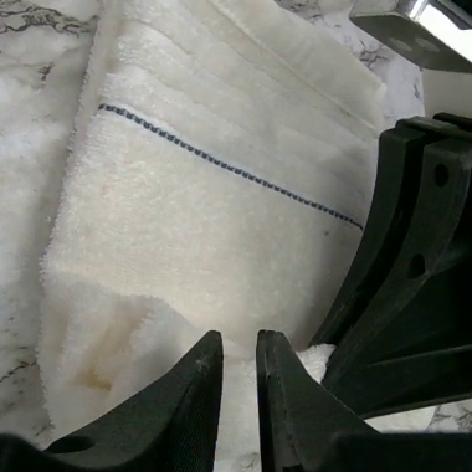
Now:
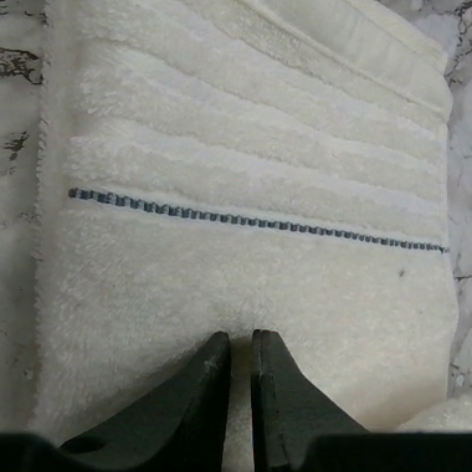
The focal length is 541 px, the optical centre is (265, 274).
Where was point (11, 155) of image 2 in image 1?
[42, 77]
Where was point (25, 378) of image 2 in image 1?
[46, 221]
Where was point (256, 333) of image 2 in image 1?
moved
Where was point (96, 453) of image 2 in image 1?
on the gripper
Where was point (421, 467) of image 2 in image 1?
on the gripper
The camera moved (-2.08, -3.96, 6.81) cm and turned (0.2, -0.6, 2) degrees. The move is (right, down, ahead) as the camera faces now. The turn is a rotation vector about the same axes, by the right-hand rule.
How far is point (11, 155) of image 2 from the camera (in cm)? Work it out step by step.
Match in image 1: (42, 77)
Lens distortion: small
Corrected for the turn = (42, 77) rotated by (-0.2, 0.6, -2) degrees = (42, 88)
Parallax in y = 88 - 155 = -67 px
Pixels from centre = 88 - 274 = -186 px
Depth = (focal length × move down - pixels from centre × move ahead) / parallax = (541 × (-3.96) - (-186) × 6.81) / (-67) = (-2142.36 - (-1266.66)) / (-67) = -875.7 / (-67) = 13.1 cm
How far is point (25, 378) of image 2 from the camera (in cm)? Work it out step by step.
Match in image 1: (46, 221)
Lens distortion: small
Corrected for the turn = (46, 221) rotated by (-0.2, 0.6, -2) degrees = (51, 231)
Parallax in y = 231 - 378 = -147 px
Pixels from centre = 231 - 274 = -43 px
Depth = (focal length × move down - pixels from centre × move ahead) / parallax = (541 × (-3.96) - (-43) × 6.81) / (-147) = (-2142.36 - (-292.83)) / (-147) = -1849.53 / (-147) = 12.6 cm
